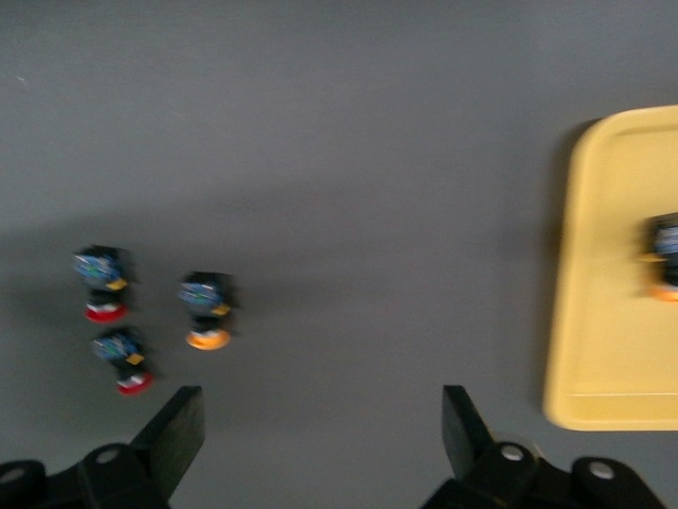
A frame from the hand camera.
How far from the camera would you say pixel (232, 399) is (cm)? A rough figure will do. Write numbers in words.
fifty-two centimetres

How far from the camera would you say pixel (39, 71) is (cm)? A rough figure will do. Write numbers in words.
thirty-eight centimetres

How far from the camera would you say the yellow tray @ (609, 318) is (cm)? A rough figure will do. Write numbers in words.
forty-one centimetres

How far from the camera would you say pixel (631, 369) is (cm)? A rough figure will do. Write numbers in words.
forty-four centimetres

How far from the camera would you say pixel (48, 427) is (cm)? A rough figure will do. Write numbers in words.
fifty-seven centimetres

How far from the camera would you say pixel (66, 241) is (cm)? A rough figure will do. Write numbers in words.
forty-five centimetres

